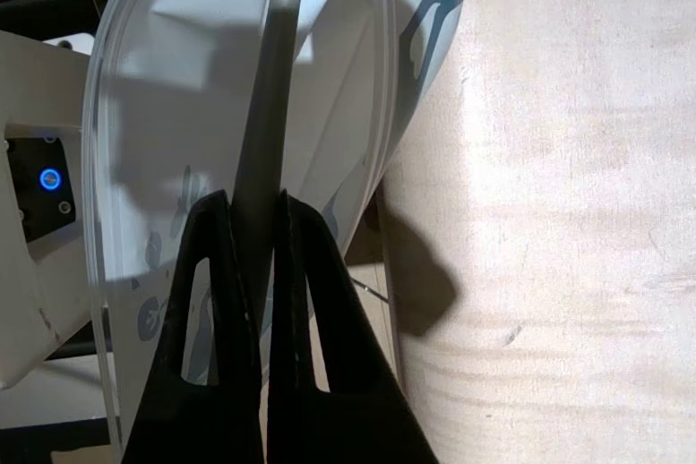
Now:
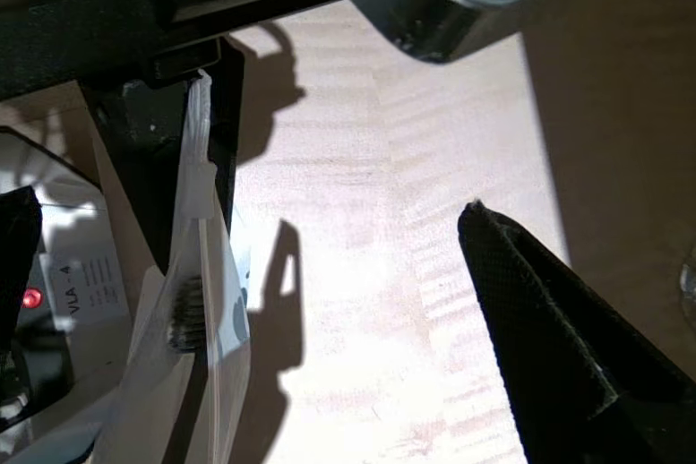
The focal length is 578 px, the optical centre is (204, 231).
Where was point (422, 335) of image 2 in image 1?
out of view
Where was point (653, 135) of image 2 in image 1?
out of view
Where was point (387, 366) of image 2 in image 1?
[678, 189]
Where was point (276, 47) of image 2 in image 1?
out of view
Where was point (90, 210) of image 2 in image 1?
hidden
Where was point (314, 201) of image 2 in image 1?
out of view
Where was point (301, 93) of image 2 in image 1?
out of view
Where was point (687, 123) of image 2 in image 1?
out of view
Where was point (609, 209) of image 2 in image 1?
out of view
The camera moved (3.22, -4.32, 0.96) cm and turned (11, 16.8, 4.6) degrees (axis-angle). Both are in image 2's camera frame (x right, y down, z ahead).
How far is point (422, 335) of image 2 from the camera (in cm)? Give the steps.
In image 1: out of view, so can't triangulate
Depth: about 27.0 cm
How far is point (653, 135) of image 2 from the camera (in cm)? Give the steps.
In image 1: out of view, so can't triangulate
Depth: about 28.7 cm
